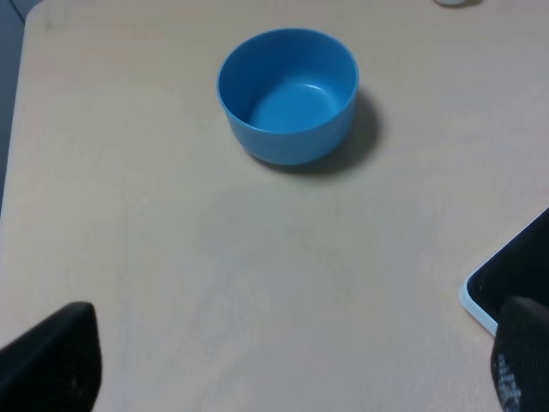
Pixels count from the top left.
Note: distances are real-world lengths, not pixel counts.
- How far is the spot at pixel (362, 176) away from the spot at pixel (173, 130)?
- roughly 17.3 centimeters
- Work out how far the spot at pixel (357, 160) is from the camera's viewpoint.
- roughly 43.4 centimeters
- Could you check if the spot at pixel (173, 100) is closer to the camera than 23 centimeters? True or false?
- false
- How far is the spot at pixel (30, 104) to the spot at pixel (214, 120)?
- roughly 18.1 centimeters
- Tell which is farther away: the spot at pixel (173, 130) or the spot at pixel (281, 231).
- the spot at pixel (173, 130)
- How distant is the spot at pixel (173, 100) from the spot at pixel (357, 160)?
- roughly 18.1 centimeters
